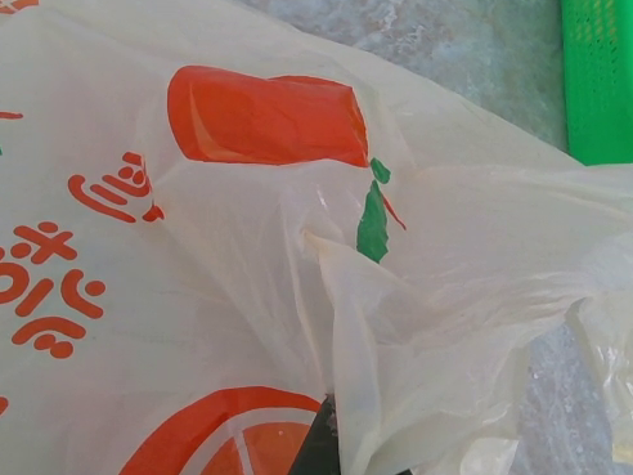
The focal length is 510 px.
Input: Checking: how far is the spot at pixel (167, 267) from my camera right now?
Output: 239 millimetres
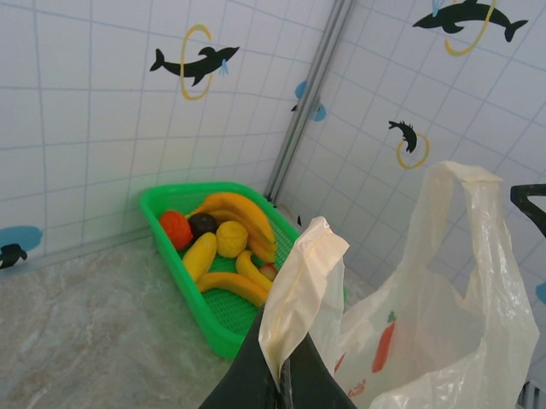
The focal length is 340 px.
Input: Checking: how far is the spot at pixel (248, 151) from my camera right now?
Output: 827 millimetres
